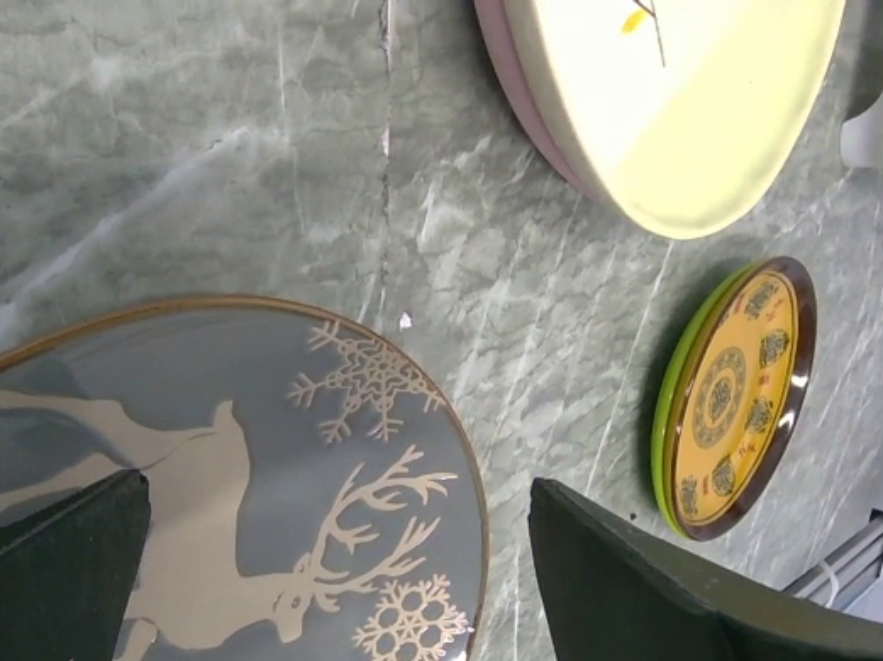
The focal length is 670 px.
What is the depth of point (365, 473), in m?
0.21
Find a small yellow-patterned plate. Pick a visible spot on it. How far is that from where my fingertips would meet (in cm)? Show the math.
Where the fingertips would meet: pixel (337, 490), depth ≈ 14.9 cm
Small yellow-patterned plate: pixel (744, 377), depth ≈ 36.4 cm
Ahead = object depth − fingertip depth = 36.4 − 14.9 = 21.5 cm
Right of the fingertips ≈ 21.7 cm
Down from the fingertips ≈ -3.6 cm
Straight-line distance = √(ahead² + right² + down²) = √(21.5² + 21.7² + (-3.6)²) = 30.8 cm
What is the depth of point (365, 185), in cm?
19.8
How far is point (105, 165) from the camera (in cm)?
15.4
